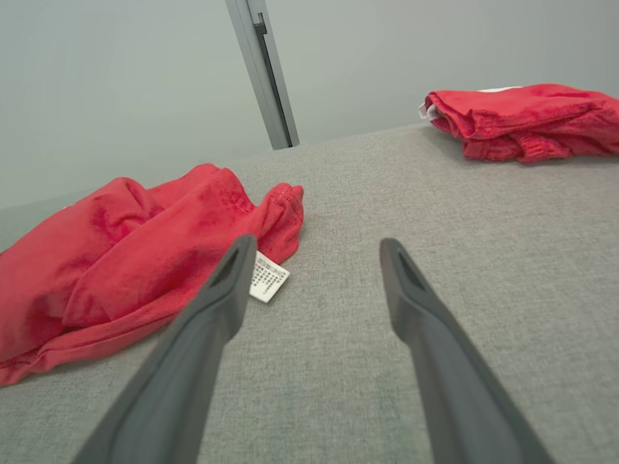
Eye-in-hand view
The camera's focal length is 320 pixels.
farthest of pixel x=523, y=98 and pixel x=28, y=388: pixel x=523, y=98
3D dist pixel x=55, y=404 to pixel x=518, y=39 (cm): 77.0
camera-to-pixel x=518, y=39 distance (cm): 53.5
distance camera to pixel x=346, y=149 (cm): 35.8
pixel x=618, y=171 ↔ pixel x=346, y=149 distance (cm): 24.1
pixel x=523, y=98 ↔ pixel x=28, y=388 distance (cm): 41.3
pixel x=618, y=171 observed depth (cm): 22.5
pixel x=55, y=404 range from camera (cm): 17.7
